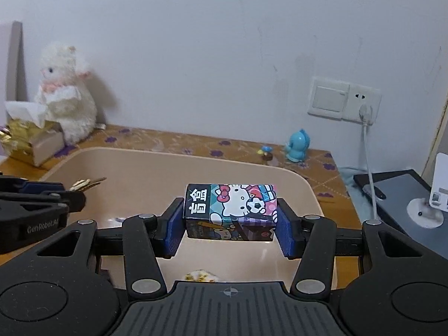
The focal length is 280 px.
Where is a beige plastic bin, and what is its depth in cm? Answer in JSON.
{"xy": [143, 181], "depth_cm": 35.4}
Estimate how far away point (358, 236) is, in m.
0.086
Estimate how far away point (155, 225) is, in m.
0.103
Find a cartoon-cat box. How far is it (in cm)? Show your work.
Position in the image: (218, 211)
Edges: (229, 240), (230, 184)
Span in pixels = √((230 − 229)² + (240 − 184)²) = 56 px
Actual span ≈ 2.8 cm
Distance from the camera = focal length × actual span / span in pixels = 280 × 2.8 / 56 = 14.0 cm
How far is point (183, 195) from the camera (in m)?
0.359
